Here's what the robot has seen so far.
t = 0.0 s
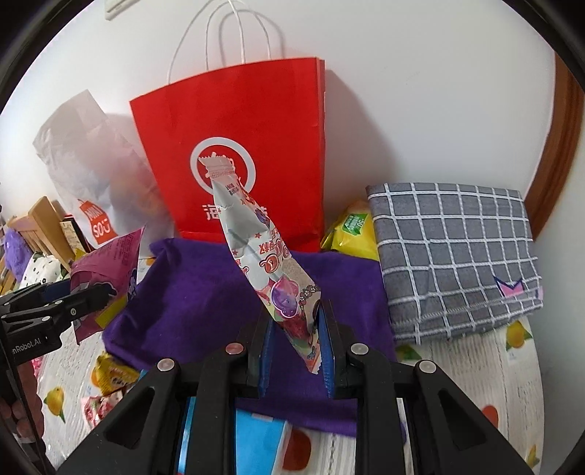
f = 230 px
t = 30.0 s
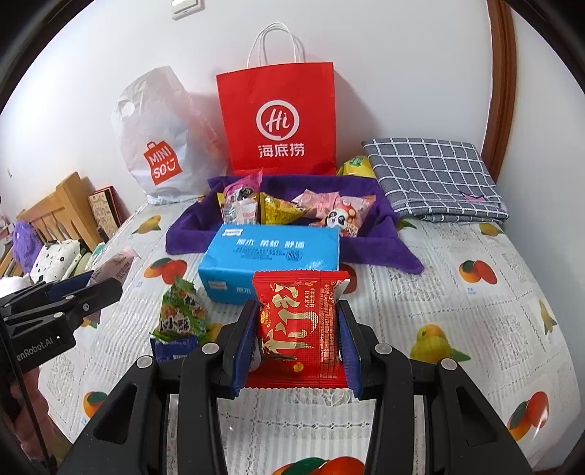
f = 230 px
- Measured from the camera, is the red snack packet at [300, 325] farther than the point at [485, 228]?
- no
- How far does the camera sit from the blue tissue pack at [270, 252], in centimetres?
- Somewhere near 24.1 cm.
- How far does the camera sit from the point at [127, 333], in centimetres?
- 22.0 cm.
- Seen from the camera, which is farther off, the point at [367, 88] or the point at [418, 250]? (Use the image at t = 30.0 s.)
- Farther: the point at [367, 88]
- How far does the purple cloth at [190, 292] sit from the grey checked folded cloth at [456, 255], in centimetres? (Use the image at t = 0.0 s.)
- About 39.5 cm.
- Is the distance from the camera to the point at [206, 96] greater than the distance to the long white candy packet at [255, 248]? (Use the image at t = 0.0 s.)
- yes
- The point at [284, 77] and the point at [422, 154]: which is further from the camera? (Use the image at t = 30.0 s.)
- The point at [422, 154], it's more distant.
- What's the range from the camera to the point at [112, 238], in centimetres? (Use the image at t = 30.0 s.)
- 39.3 cm from the camera.
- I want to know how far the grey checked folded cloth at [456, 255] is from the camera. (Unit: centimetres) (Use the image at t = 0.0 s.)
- It's roughly 26.8 cm from the lens.
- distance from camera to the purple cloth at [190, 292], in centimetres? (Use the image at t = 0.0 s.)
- Somewhere near 30.1 cm.
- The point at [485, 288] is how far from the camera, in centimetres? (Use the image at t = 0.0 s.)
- That's 23.8 cm.
